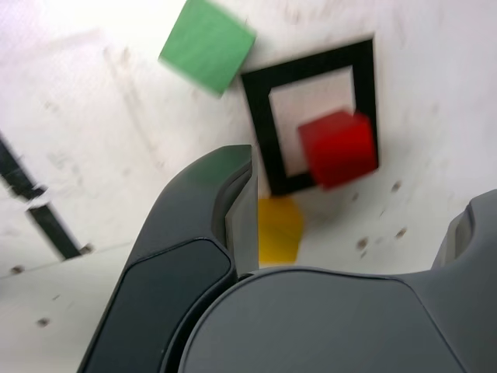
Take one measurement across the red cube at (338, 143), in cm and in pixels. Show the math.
Real size: about 4.7 cm
Edges: (329, 115), (350, 179)
Size in the image = sqrt((350 - 329)^2 + (179 - 115)^2) = 67 px
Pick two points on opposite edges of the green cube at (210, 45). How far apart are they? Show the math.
Real size: about 3.9 cm
Edges: (174, 25), (241, 63)
Size in the image = sqrt((241 - 174)^2 + (63 - 25)^2) = 77 px
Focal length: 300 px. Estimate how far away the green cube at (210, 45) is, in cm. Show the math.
Depth = focal length * real size / size in the image = 300 * 3.9 / 77 = 15.2 cm
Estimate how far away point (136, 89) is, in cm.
19.9
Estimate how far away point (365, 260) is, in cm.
28.8
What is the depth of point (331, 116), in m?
0.211
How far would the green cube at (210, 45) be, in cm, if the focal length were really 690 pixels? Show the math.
Depth = focal length * real size / size in the image = 690 * 3.9 / 77 = 34.9 cm
